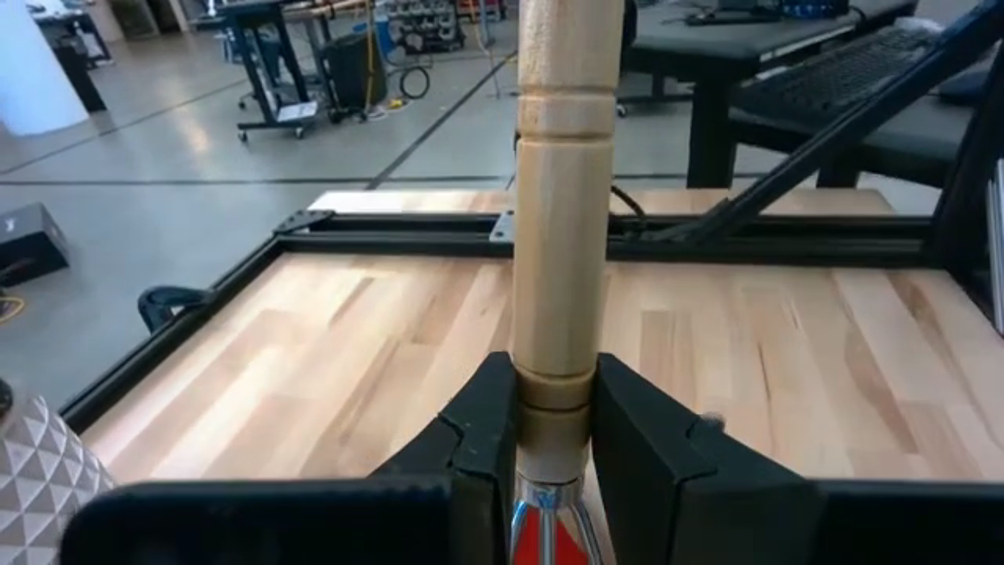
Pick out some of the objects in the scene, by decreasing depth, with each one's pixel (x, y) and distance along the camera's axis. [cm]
black box: [71, 61]; 499.4 cm
black trash bin: [345, 58]; 470.4 cm
black box: [32, 244]; 269.4 cm
black desk: [716, 60]; 72.9 cm
black keyboard: [814, 91]; 63.8 cm
black desk: [920, 145]; 56.9 cm
white textured container: [47, 473]; 27.0 cm

